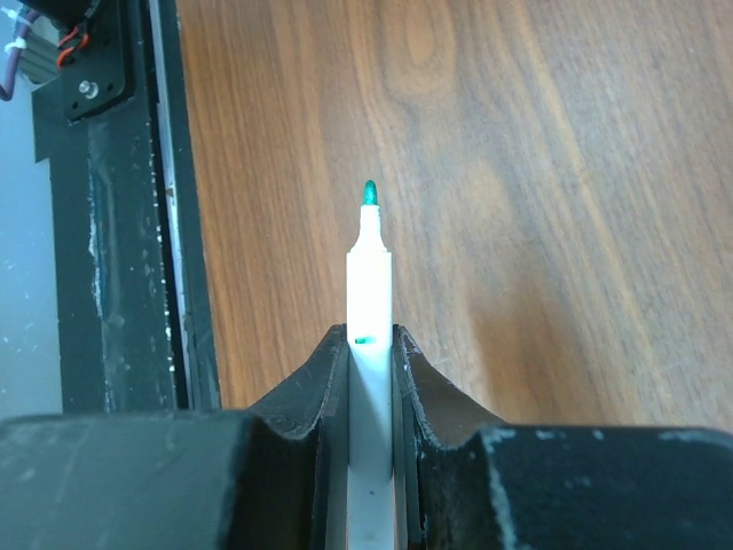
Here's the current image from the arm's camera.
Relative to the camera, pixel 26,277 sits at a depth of 37.2 cm.
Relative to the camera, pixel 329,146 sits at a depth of 27.5 cm.
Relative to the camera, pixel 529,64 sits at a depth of 23.2 cm.
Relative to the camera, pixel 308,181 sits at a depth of 27.9 cm.
